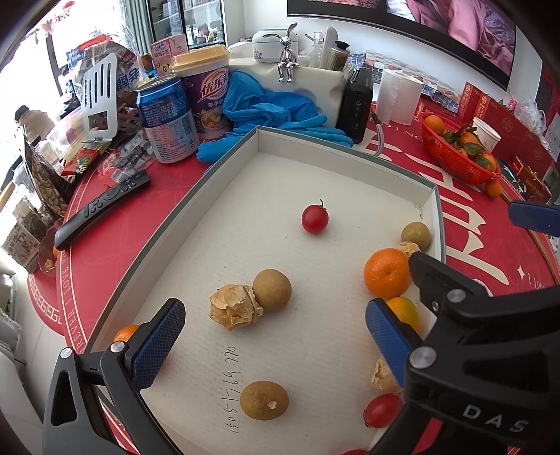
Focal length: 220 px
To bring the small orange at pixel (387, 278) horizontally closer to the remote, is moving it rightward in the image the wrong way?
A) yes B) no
A
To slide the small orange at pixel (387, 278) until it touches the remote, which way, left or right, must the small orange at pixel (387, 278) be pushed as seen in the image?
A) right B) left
B
